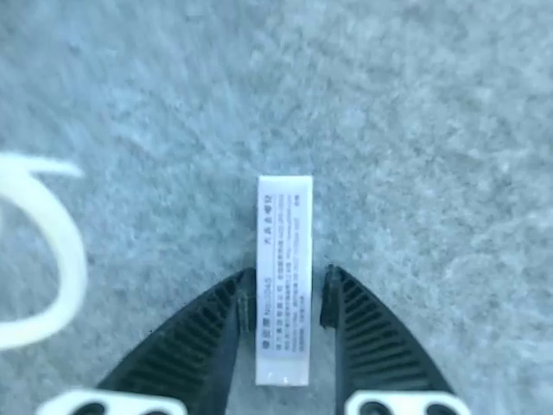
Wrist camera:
The real-world distance between the white labelled bar near (285, 243) and pixel (408, 73) is approximately 6.5 centimetres.
The camera is separated from the white labelled bar near (285, 243) by 11.2 centimetres.
Pixel (262, 226) is at a depth of 11.4 centimetres.
